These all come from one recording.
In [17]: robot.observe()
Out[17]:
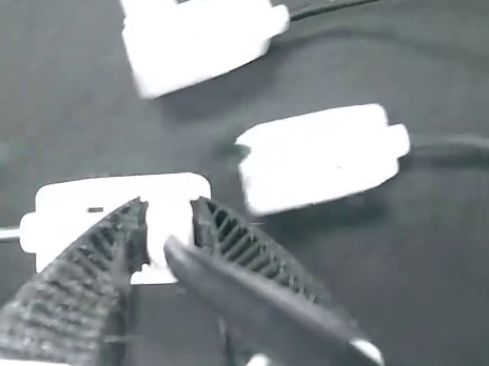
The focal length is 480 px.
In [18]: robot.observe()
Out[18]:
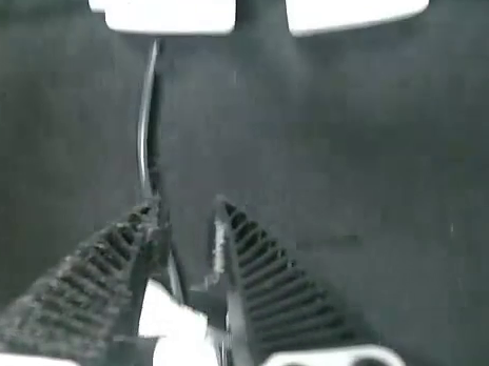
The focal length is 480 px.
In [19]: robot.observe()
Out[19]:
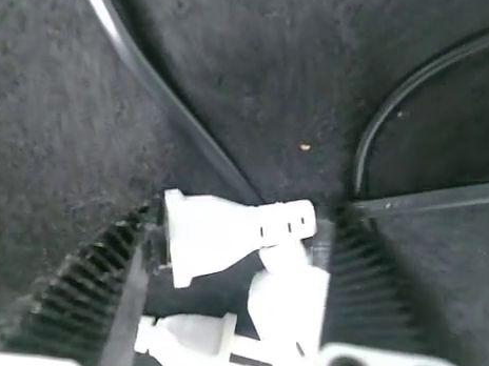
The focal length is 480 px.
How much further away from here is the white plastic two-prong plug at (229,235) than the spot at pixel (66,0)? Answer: 2.1 centimetres.
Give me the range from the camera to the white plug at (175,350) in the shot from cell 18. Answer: 21.4 centimetres.
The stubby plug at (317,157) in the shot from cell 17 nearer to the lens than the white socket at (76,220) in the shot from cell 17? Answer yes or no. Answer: No.
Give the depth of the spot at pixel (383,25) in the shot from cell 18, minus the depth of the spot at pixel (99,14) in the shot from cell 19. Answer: 9.6 centimetres.
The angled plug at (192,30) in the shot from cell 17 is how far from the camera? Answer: 17.0 centimetres.
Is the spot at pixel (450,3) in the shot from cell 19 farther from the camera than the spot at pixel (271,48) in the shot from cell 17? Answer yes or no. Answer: No.
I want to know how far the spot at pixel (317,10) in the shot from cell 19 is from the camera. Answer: 10.1 centimetres.
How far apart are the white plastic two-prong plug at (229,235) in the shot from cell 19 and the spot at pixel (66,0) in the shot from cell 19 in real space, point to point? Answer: 6.5 centimetres.
